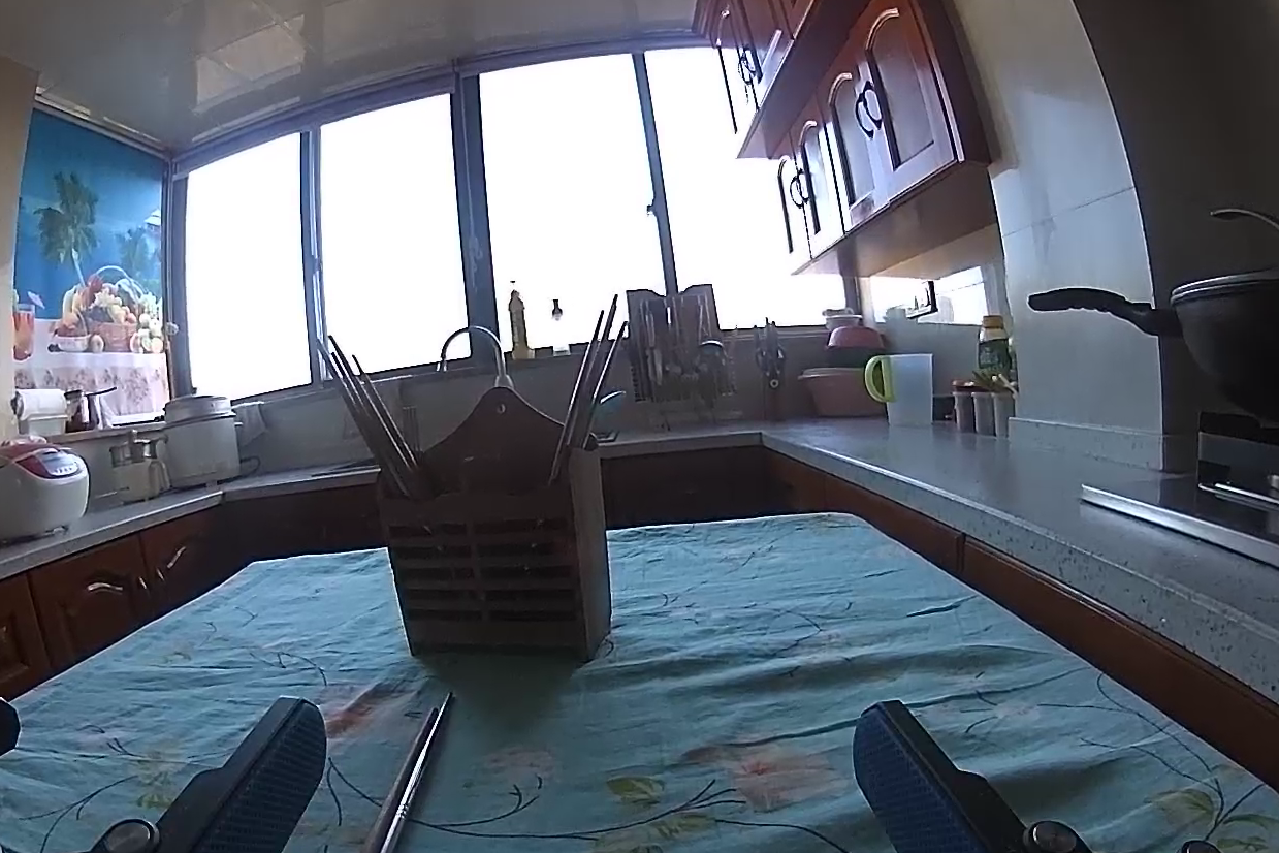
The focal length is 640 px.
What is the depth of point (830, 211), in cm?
142.9
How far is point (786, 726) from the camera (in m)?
0.296
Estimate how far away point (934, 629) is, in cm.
37.4
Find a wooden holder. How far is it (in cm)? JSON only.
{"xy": [500, 561], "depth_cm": 41.9}
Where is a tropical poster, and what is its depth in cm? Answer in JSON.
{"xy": [87, 216], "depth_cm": 157.9}
